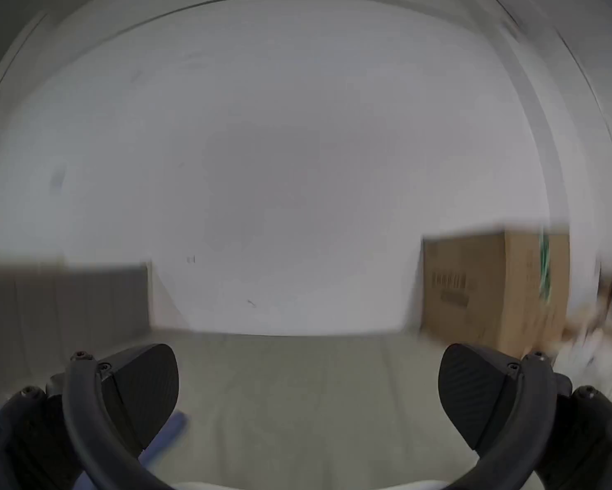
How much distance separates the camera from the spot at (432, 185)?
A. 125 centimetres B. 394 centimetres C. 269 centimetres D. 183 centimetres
A.
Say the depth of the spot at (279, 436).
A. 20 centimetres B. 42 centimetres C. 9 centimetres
B.
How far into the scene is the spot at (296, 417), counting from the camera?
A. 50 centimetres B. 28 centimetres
A.
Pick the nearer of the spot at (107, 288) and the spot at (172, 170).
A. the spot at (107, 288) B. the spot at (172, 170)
A.
